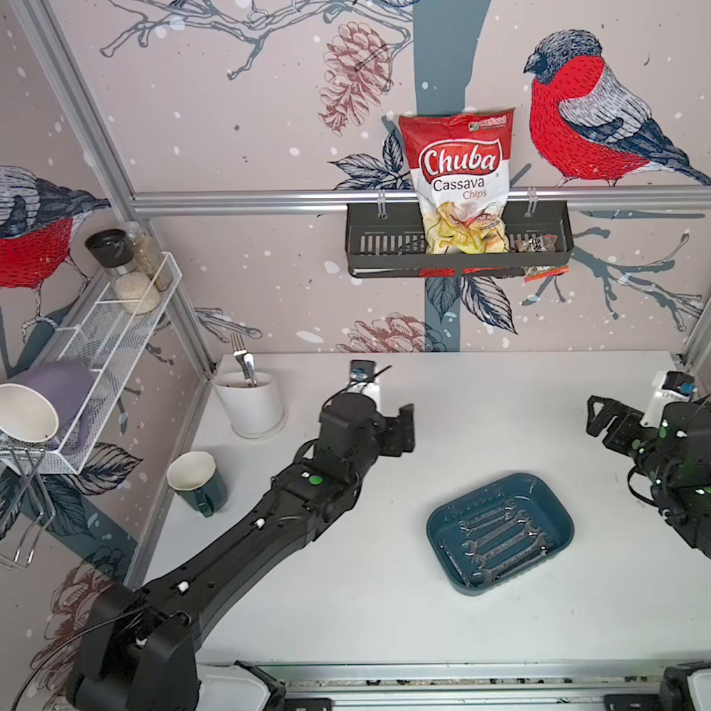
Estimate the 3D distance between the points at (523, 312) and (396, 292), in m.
0.305
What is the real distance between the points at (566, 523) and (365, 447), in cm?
44.1
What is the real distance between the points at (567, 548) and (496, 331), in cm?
56.6
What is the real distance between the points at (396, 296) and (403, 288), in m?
0.031
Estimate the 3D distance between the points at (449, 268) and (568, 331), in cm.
46.3
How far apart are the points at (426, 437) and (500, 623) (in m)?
0.401
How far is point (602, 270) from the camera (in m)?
1.129
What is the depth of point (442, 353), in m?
1.270
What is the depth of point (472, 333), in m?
1.233
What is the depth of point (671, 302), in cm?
119.2
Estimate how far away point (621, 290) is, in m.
1.170
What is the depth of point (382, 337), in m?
1.238
